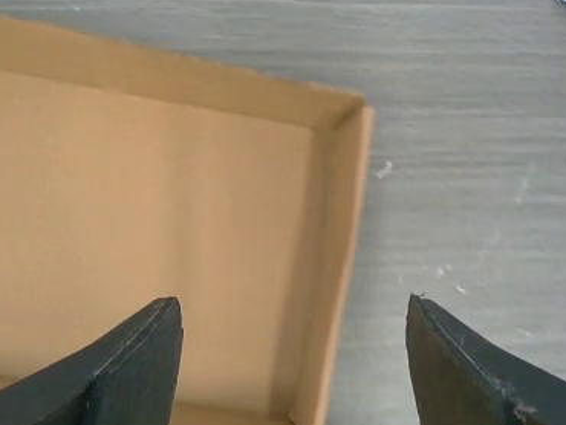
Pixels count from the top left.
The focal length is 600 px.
Q: I want to know how far the spot at pixel (87, 202) is from the camera.
A. 17.1 centimetres
B. 35.7 centimetres
A: B.
Q: I want to know how far the spot at pixel (185, 210) is from the camera.
A. 25.2 centimetres
B. 36.2 centimetres
C. 52.0 centimetres
D. 17.6 centimetres
A: B.
Q: I want to know how far the spot at pixel (308, 381) is from the camera.
A. 17.0 centimetres
B. 34.2 centimetres
A: B.
Q: I want to know how far the spot at pixel (29, 104) is from the camera.
A. 59.1 centimetres
B. 36.0 centimetres
A: B.
Q: I want to know how far the spot at pixel (205, 407) is from the camera.
A. 17.2 centimetres
B. 35.2 centimetres
A: B.
Q: I want to know how far the spot at pixel (61, 303) is from the camera.
A. 35.0 centimetres
B. 19.0 centimetres
C. 5.6 centimetres
D. 10.3 centimetres
A: A.
Q: How far is the spot at pixel (370, 301) from me, looking through this camera?
A. 17.4 centimetres
B. 8.3 centimetres
C. 36.6 centimetres
A: C.
